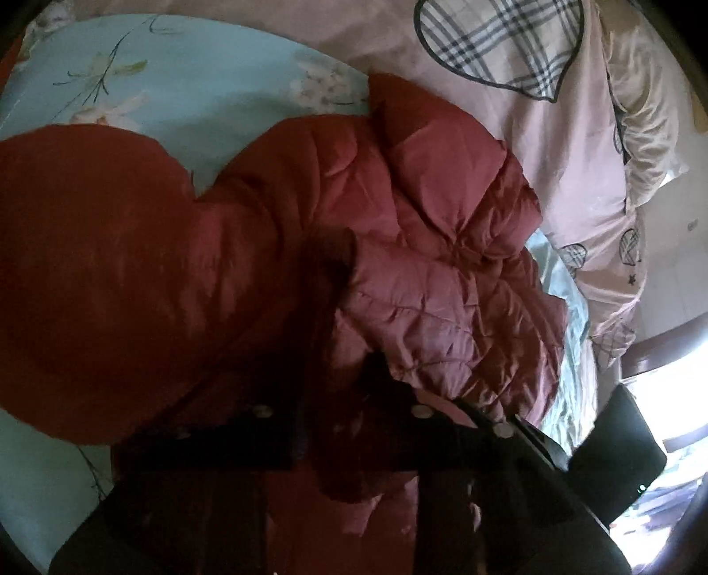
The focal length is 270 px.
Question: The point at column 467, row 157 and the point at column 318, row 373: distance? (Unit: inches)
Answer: 8.2 in

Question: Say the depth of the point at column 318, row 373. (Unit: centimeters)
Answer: 10.4 cm

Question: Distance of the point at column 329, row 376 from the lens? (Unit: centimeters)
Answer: 10.2 cm

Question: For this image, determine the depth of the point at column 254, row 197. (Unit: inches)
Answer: 5.1 in

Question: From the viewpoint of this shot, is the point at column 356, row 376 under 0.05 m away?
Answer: Nope

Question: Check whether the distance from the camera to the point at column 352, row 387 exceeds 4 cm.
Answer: Yep

